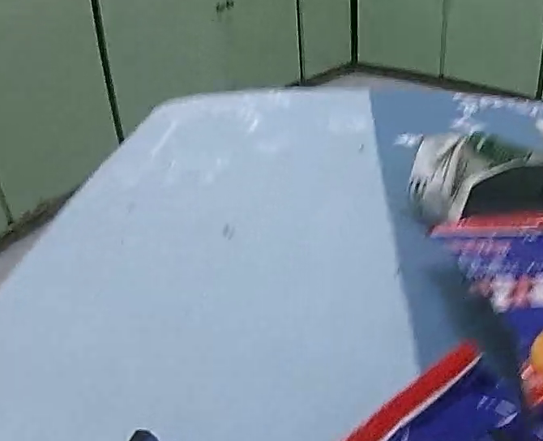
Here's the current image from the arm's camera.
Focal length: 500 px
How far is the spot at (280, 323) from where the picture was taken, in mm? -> 224 millimetres
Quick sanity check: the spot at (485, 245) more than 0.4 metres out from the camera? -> no
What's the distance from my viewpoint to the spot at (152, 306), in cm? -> 24.6 centimetres
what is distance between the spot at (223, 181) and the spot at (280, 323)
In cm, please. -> 15.1 centimetres
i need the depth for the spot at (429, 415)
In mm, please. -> 148 millimetres
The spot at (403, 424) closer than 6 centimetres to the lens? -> no
